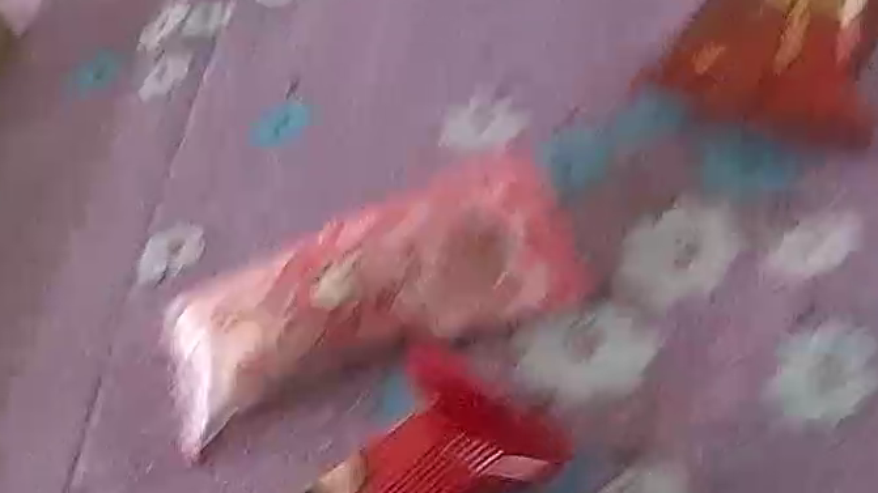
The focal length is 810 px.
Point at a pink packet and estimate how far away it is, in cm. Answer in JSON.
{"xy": [478, 253], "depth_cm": 16.2}
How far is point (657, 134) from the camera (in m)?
0.174
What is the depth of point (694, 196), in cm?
16.2
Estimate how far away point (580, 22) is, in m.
0.201
